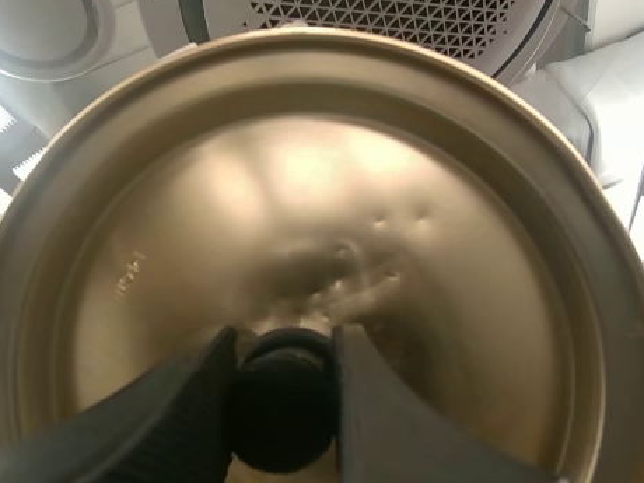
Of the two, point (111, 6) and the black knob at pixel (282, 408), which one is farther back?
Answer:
Point (111, 6).
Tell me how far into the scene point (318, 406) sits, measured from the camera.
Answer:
Roughly 0.12 m.
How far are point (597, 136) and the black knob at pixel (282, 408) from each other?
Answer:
Roughly 1.78 m.
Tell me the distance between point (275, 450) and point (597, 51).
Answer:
Roughly 1.97 m.
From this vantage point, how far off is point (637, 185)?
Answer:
Roughly 1.63 m.
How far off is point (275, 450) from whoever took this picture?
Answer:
Roughly 0.12 m.
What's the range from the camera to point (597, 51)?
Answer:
Roughly 1.72 m.
